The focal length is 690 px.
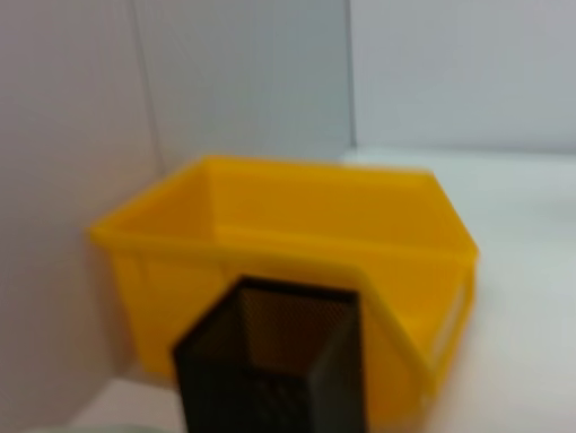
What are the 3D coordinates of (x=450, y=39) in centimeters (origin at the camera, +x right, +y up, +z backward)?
(18.5, 20.2, -78.4)

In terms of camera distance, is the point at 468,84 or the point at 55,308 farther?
the point at 468,84

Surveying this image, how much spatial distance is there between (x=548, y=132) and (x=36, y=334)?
61.5 centimetres

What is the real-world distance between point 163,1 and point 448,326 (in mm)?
297

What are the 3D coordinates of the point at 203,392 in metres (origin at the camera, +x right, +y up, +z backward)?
(-0.040, -0.083, -0.328)

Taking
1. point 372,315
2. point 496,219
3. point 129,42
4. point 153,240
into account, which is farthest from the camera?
point 496,219

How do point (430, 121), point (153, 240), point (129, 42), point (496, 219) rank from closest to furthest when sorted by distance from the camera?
point (153, 240), point (129, 42), point (496, 219), point (430, 121)

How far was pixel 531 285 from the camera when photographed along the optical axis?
54.5 cm

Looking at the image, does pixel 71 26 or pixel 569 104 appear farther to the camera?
pixel 569 104

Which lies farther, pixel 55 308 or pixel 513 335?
pixel 513 335

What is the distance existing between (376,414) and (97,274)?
20.1cm

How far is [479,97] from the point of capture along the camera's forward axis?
0.80m

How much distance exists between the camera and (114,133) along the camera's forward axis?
458mm

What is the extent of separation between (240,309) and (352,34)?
0.52 m

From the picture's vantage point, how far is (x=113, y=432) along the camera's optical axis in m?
0.36

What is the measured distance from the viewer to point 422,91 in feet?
2.69

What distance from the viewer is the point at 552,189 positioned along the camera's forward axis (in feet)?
2.34

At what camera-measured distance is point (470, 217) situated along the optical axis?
669 mm

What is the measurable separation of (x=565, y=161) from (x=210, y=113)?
0.43 meters

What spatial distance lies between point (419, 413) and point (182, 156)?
26.4 centimetres

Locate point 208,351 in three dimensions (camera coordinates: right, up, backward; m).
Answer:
(-0.041, -0.069, -0.357)

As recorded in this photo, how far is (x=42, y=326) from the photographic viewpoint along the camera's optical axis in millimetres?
417

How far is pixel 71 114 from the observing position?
1.383ft
